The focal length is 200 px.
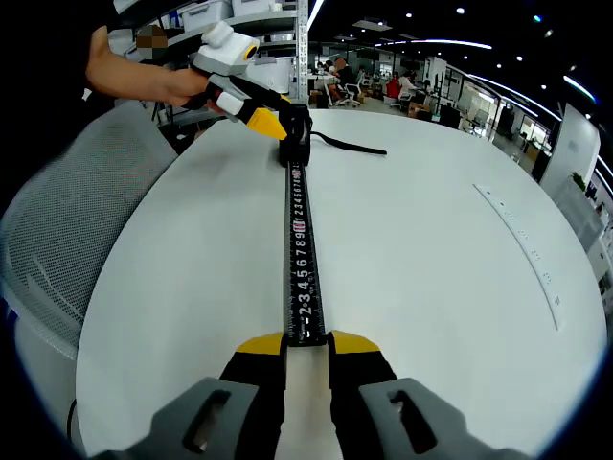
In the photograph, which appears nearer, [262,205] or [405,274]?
[405,274]

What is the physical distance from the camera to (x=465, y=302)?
0.13 metres

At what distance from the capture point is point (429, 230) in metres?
0.19

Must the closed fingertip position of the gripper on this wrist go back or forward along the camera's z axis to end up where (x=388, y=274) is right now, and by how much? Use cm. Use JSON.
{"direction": "forward", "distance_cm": 3.3}

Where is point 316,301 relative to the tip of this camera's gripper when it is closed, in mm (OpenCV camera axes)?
(0, -19, 5)

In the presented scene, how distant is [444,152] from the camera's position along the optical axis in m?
0.36

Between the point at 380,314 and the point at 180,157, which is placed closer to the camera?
the point at 380,314

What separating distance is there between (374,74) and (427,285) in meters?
5.93

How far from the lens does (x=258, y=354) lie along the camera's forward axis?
0.08 m

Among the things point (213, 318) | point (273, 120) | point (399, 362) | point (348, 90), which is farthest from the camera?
point (348, 90)

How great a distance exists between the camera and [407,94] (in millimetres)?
3543

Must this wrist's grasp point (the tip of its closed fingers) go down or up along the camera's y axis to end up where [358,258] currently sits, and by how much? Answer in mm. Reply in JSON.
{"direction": "up", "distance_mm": 43}

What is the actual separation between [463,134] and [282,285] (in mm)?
857

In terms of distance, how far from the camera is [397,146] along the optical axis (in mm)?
351

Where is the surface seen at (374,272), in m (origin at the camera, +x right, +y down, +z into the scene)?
(0.053, 0.030, 0.160)

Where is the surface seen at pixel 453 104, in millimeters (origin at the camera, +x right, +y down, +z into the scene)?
(3654, -3349, 3342)

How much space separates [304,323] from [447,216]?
213 millimetres

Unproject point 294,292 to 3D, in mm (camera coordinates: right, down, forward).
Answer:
(-10, 38, 133)

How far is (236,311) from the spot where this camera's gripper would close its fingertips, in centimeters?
6.0

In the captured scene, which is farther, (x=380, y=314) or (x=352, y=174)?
(x=352, y=174)

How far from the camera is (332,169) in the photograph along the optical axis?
0.27m

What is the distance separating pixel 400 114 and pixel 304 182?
4614mm

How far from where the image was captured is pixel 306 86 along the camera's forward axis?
0.84m

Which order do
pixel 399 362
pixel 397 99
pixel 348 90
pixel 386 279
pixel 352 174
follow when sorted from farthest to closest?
pixel 397 99 > pixel 348 90 > pixel 352 174 > pixel 386 279 > pixel 399 362

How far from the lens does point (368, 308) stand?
139mm

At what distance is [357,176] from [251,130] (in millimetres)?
303

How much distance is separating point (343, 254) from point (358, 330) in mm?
68
